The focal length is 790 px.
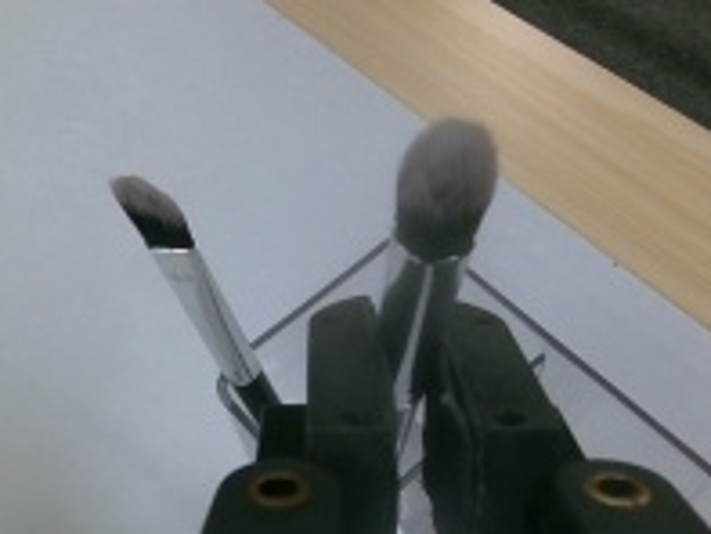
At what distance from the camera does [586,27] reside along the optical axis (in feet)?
4.49

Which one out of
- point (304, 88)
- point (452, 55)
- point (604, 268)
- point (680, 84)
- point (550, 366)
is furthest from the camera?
point (680, 84)

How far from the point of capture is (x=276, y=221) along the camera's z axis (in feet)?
1.03

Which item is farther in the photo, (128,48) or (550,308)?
(128,48)

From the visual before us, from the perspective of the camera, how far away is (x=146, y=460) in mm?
261

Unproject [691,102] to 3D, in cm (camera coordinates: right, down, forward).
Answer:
(52.5, -25.6, 126.0)

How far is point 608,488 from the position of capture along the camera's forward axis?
0.231 feet

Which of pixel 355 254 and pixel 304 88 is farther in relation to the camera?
pixel 304 88

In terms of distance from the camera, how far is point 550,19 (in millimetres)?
1383

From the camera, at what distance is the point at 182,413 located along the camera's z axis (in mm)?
270

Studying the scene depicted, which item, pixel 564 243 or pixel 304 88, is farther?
pixel 304 88

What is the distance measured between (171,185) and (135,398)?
0.322 ft

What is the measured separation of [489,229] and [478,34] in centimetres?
14.2

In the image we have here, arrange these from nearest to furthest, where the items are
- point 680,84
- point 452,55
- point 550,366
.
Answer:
point 550,366, point 452,55, point 680,84

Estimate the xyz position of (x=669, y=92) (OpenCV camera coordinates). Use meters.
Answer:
(0.497, -0.276, 1.274)

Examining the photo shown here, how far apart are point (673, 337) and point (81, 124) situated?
0.26 meters

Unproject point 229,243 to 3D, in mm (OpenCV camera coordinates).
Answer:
(-50, -9, 311)

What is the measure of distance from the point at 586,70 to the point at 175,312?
23.2cm

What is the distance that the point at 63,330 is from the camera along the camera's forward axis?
291 mm

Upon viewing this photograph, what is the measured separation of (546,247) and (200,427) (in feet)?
0.48

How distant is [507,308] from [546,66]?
15.7 centimetres

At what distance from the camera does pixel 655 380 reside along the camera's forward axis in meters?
0.27

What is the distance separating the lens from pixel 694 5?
1.38 metres
